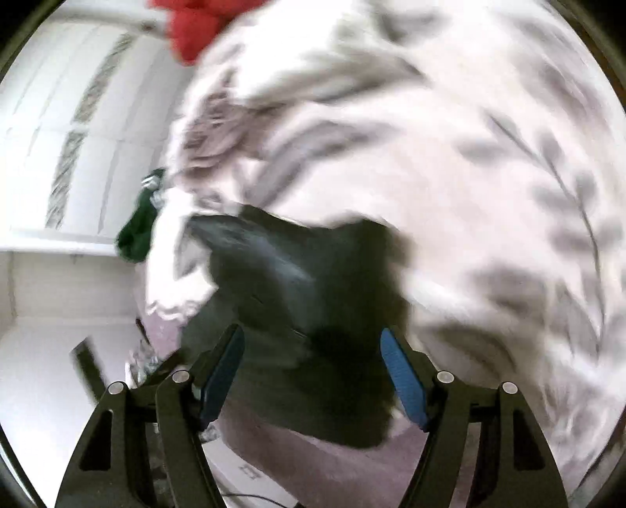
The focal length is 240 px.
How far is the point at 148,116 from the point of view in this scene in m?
1.112

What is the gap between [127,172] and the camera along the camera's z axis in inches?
44.97

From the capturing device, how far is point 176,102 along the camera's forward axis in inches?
47.85

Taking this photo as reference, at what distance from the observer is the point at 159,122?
118.8 cm

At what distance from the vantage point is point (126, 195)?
1.183 metres

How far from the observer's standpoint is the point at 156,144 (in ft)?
4.022

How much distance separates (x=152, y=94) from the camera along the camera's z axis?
3.509 feet

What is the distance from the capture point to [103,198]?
1081mm
